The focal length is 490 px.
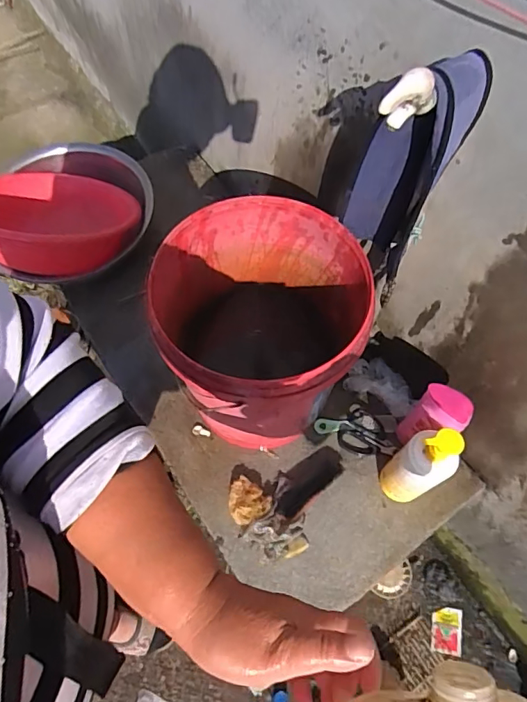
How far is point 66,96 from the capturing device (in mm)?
2085

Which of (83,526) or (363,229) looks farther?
(363,229)

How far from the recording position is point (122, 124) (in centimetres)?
196.1

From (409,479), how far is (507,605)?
24.60 inches

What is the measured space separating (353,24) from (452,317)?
1.456ft

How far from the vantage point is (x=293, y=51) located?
0.793m

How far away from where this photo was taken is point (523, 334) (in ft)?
2.176

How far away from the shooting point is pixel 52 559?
33.8 centimetres

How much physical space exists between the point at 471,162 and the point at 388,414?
0.522 metres

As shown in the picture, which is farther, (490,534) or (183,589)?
(490,534)

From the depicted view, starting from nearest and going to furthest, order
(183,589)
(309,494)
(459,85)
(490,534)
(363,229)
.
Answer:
(183,589) < (459,85) < (363,229) < (309,494) < (490,534)

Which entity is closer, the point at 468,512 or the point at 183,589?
the point at 183,589

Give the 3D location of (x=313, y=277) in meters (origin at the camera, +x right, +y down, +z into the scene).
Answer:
(0.089, -0.130, 0.861)

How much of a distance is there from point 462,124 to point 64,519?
54.1cm

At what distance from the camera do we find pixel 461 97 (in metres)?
0.491

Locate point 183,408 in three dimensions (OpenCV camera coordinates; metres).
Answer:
(-0.161, 0.116, 0.980)

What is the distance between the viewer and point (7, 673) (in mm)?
248

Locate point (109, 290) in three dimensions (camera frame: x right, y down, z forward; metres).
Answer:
(-0.348, -0.138, 1.099)

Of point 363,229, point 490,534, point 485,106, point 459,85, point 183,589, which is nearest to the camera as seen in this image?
point 183,589

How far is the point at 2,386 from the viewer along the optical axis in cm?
30.0

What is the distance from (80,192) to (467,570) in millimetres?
1334

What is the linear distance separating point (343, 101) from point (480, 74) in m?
0.313

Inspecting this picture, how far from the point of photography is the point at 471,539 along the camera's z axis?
1142 millimetres
